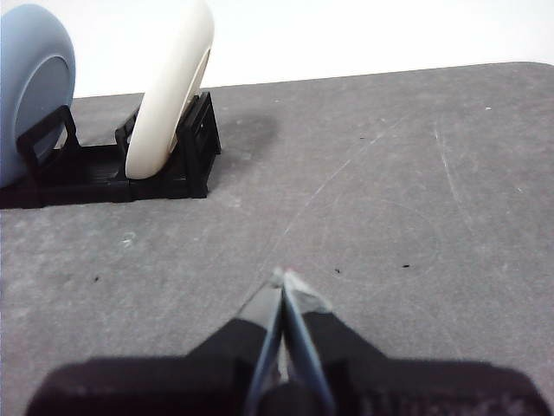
Q1. Hey, which is nearer the camera, pixel (389,62) or pixel (7,254)?
1) pixel (7,254)
2) pixel (389,62)
A1. 1

Q2. what is distance of pixel (310,239) to the camera
1) 10 inches
2) 13 inches
3) 5 inches
4) 7 inches
A2. 2

Q3. From the camera, how far is pixel (130,157)?
1) 25 inches
2) 80 inches
3) 14 inches
4) 45 inches
A3. 3

Q4. i need the depth for pixel (419,253)
1) 2 inches
2) 3 inches
3) 6 inches
4) 12 inches
A4. 4

Q5. What's the straight distance from pixel (419,253) over to pixel (130,157)?
1) 10 inches
2) 26 inches
3) 17 inches
A5. 1

Q6. Depth estimate for pixel (203,217), please.
1) 9 inches
2) 15 inches
3) 25 inches
A6. 2

Q7. What is the true 3D distance from pixel (389,62) to pixel (14,71)?
1) 14 inches
2) 24 inches
3) 39 inches
4) 65 inches
A7. 2

